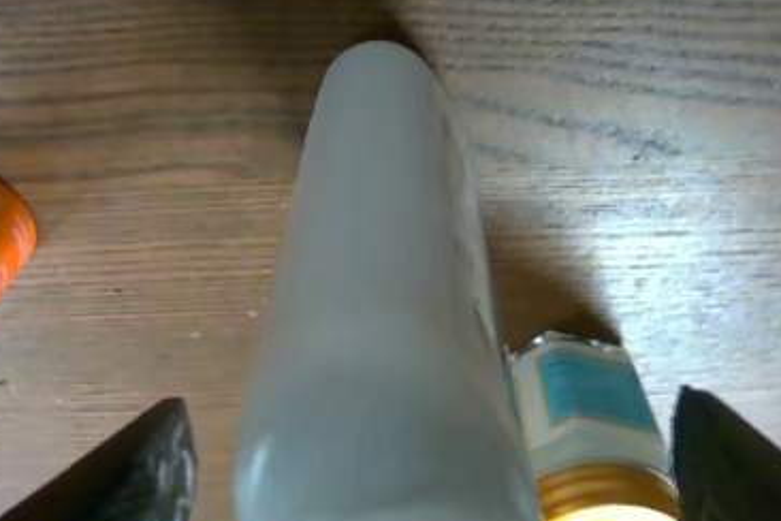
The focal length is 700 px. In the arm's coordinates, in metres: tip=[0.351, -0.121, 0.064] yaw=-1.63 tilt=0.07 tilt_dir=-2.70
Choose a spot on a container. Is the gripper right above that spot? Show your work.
Container: pixel (380, 483)
Going straight down, the gripper lands at: (396, 184)
Error right in the image ~ -0.003 m
Error up in the image ~ 0.023 m (measured parallel to the ground, though from here the point appears below the landing spot)
Image right, in the arm's axes = (cos(yaw), sin(yaw)) = (cos(-1.63), sin(-1.63)) = (-0.059, -0.998)
Image up, in the arm's axes = (-sin(yaw), cos(yaw)) = (0.998, -0.059)
Move = error right * image right + error up * image up = -0.003 * (-0.059, -0.998) + 0.023 * (0.998, -0.059) = (0.023, 0.002) m
Target = tip + move = (0.351, -0.121) + (0.023, 0.002) = (0.374, -0.119) m
Length of the move = sqrt(0.023**2 + 0.002**2) = 0.023 m
Lined up (within 0.02 m)? 0.023 >= 0.02, so no
